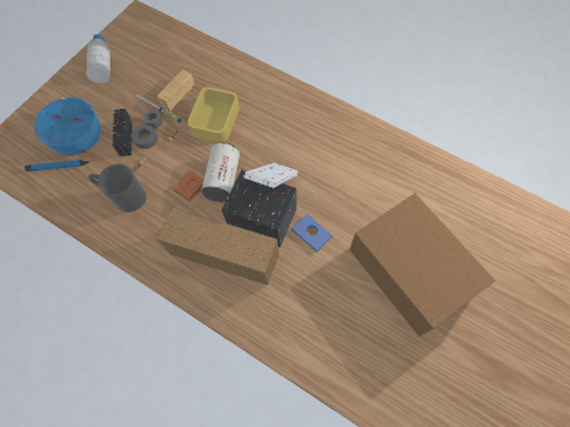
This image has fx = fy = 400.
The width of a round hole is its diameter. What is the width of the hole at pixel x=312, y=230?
25 mm
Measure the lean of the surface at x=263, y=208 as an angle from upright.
90 deg
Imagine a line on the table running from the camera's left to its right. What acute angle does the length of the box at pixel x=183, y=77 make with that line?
57 deg
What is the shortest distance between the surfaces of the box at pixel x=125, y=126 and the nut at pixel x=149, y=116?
33 mm
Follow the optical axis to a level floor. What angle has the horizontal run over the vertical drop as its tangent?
26 deg
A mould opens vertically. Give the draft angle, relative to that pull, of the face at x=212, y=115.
90 deg
